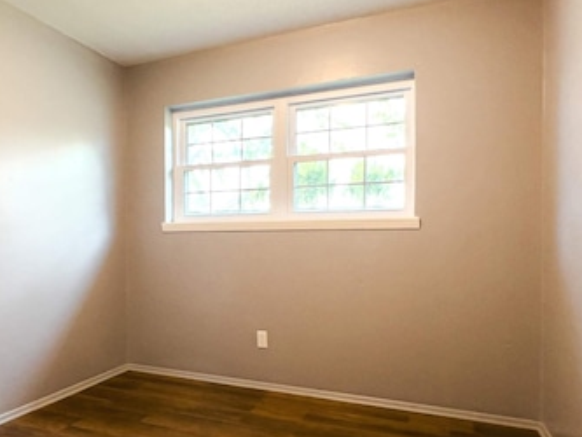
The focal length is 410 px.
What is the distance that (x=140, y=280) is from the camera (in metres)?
3.17

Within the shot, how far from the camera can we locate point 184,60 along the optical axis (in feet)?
10.4

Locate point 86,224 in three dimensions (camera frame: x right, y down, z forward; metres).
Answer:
(-1.54, 0.05, 2.81)

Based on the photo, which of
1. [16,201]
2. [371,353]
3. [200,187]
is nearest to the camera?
[16,201]

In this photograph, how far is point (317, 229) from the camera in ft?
9.35

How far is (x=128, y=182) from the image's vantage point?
3241mm

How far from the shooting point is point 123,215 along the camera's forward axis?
127 inches

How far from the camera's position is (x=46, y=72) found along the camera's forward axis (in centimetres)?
252

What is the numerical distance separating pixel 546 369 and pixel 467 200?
101 cm

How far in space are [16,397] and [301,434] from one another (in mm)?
1735

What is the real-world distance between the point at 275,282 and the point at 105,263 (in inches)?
53.0

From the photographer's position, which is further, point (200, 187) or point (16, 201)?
point (200, 187)

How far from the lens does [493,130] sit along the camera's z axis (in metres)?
2.63

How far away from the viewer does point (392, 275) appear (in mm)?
2718

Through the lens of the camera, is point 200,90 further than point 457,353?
Yes

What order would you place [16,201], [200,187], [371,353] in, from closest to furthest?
[16,201]
[371,353]
[200,187]

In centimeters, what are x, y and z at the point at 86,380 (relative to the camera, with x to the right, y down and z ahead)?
(-153, 121, 274)

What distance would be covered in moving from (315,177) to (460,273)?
1.11 meters

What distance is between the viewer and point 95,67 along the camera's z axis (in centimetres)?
297

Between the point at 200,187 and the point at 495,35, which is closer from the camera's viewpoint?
the point at 495,35

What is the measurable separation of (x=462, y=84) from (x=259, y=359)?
7.17 ft

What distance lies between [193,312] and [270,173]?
1.21 m

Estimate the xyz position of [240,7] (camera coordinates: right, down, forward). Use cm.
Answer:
(-35, -128, 257)
